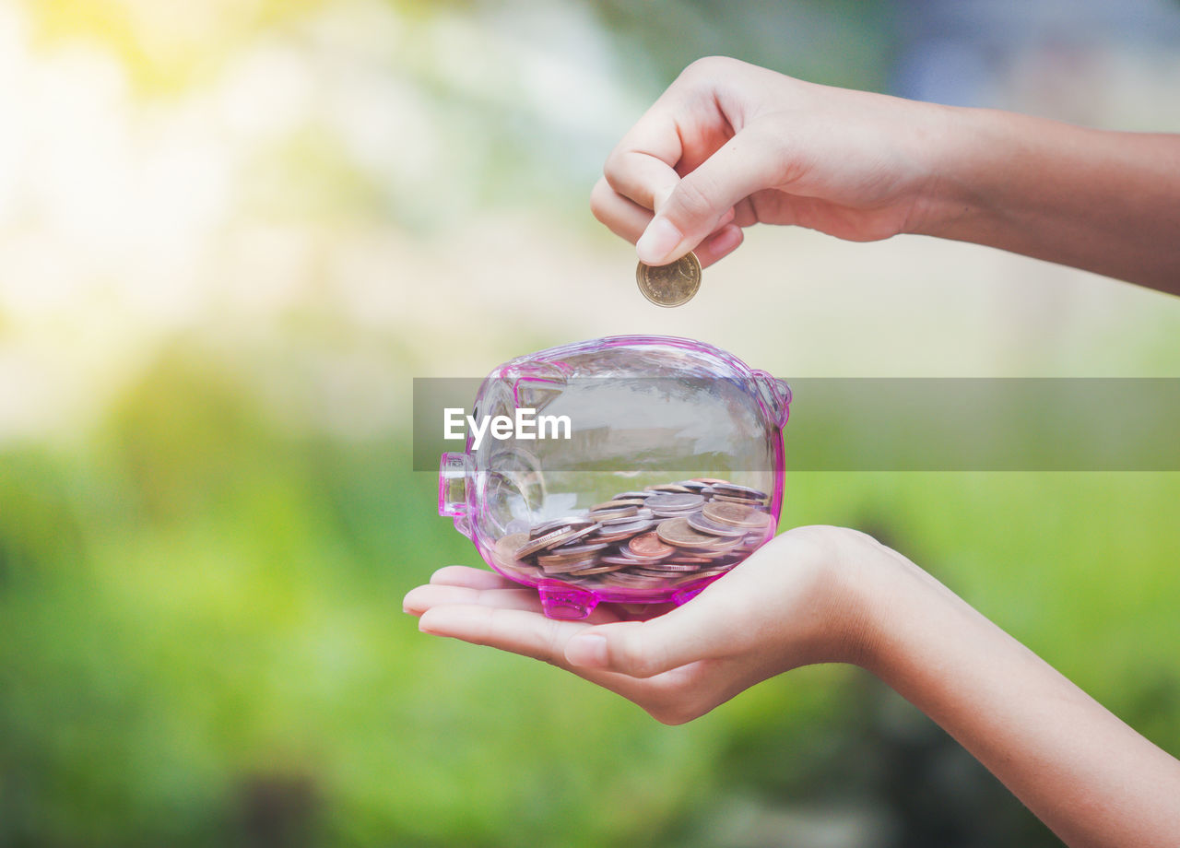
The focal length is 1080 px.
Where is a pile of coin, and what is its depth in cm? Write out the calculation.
Position in the image: (645, 536)
Endpoints: (497, 562), (768, 515)
Apparent span = sqrt((768 - 497)**2 + (562 - 515)**2) = 275 px
Real span ~ 8.9 cm
Depth = focal length * real span / apparent span = 1080 * 8.9 / 275 = 35.0 cm
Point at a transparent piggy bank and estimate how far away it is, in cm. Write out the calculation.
Position in the image: (619, 471)
Endpoints: (439, 501), (782, 442)
Apparent span = sqrt((782 - 439)**2 + (501 - 442)**2) = 348 px
Real span ~ 11.5 cm
Depth = focal length * real span / apparent span = 1080 * 11.5 / 348 = 35.7 cm
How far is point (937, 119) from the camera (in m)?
0.418
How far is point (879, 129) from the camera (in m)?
0.406
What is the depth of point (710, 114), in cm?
42.3
